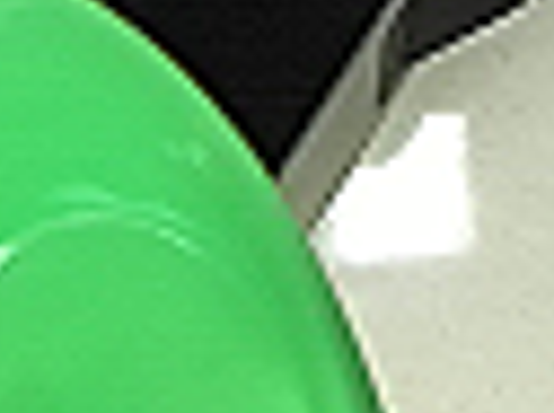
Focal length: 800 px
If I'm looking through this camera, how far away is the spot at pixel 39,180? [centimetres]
Around 16.8 centimetres.
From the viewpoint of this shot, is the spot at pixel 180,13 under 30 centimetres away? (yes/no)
no
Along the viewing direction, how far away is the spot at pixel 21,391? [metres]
It's 0.174 metres away.
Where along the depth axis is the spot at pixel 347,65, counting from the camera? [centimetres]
Maybe 38.2 centimetres.
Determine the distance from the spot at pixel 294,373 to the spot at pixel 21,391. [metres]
My estimate is 0.072 metres.
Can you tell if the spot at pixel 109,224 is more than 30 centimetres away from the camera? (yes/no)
no
